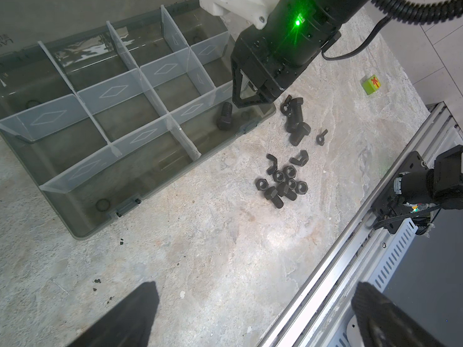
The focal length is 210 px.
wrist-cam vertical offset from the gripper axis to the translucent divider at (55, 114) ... up: 33 mm
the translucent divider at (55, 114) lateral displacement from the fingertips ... left: 227 mm
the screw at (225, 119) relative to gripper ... left: 51 mm, up: 3 mm, forward: 267 mm
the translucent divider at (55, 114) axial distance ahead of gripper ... 175 mm
